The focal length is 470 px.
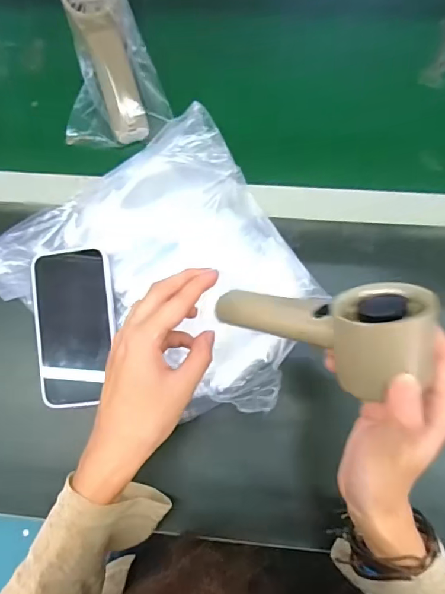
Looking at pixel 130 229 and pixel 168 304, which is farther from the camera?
pixel 130 229

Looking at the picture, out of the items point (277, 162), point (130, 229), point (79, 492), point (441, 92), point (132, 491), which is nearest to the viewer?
point (79, 492)

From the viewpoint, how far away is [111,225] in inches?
18.05

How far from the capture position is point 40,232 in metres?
0.466

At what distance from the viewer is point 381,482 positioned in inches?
11.33

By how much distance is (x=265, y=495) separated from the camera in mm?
430

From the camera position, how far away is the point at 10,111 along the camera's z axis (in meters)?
0.527

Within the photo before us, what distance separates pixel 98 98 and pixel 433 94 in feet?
1.089

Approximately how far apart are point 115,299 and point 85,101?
0.671 feet

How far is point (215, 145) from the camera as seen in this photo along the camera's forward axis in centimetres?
44.9

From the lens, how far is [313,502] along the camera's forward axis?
422 mm

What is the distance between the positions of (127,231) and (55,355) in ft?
0.442

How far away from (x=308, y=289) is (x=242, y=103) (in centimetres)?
25.6

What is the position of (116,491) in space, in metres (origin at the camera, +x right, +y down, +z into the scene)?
(-0.071, 0.130, 0.299)

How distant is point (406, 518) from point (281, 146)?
409 mm

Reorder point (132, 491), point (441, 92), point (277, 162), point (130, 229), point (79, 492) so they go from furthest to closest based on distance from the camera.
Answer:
point (277, 162)
point (441, 92)
point (130, 229)
point (132, 491)
point (79, 492)

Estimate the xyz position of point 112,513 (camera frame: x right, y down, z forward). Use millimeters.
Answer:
(-79, 154, 317)

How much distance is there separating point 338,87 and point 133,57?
0.698 feet

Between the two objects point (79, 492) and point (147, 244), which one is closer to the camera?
point (79, 492)

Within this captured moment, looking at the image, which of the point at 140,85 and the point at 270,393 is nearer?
the point at 270,393

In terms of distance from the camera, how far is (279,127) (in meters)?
0.557

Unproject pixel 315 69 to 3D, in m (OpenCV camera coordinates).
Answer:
(0.095, -0.234, 0.538)

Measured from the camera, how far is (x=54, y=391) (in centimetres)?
42.3
